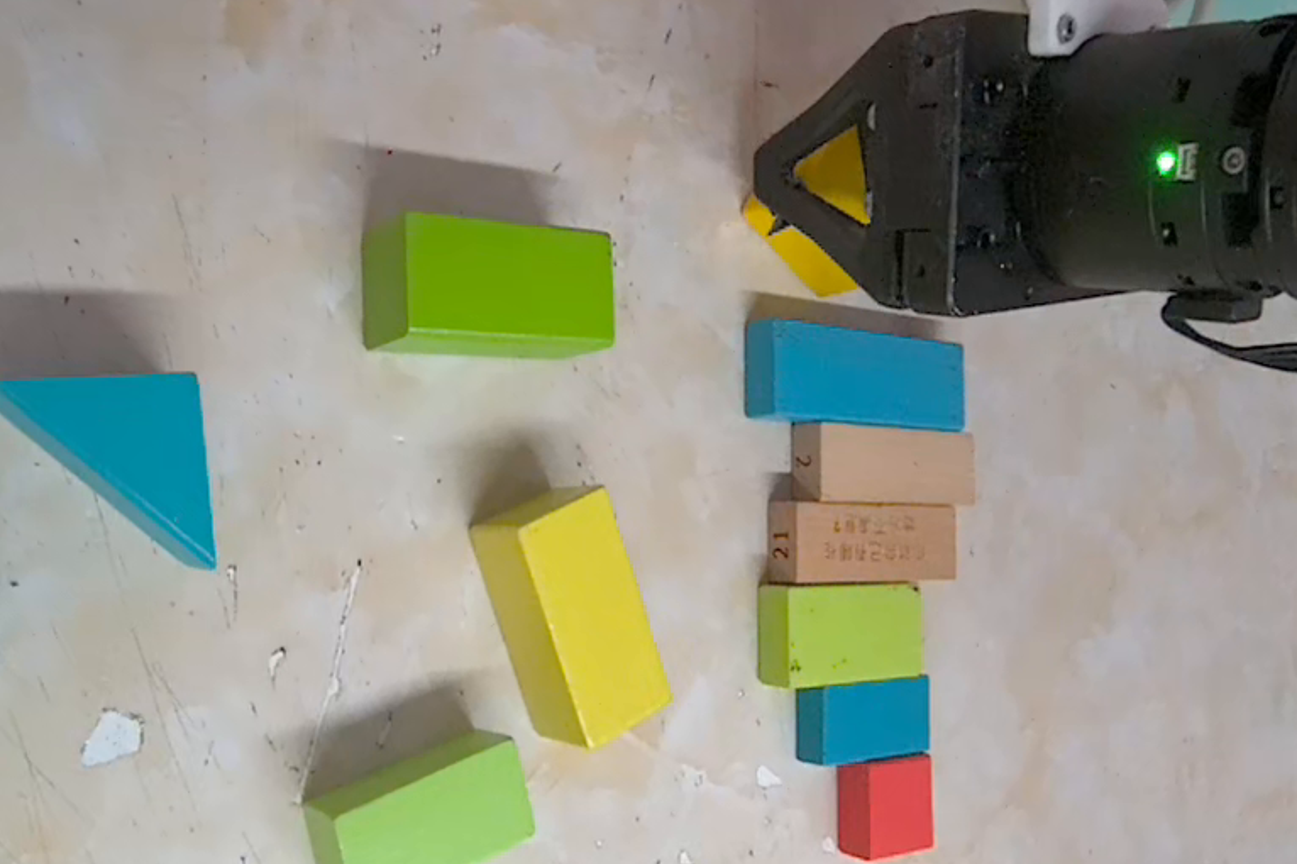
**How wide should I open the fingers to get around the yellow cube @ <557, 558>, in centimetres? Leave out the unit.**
3.8

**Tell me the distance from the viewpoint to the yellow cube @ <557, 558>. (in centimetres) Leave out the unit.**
29.4

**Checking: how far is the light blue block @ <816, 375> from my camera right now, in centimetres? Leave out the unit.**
36.5

